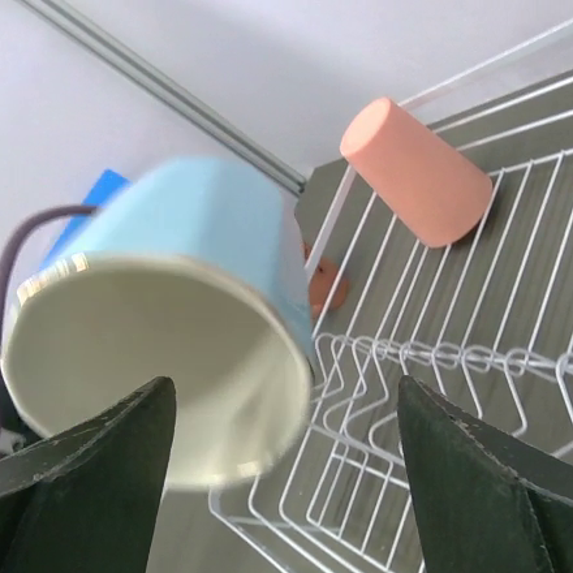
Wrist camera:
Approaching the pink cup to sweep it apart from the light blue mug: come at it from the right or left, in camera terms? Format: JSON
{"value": "left"}
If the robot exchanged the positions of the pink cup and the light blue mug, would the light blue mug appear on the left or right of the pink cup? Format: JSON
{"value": "right"}
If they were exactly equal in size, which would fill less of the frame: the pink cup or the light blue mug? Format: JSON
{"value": "the pink cup"}
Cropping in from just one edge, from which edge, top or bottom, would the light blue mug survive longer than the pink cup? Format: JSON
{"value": "top"}
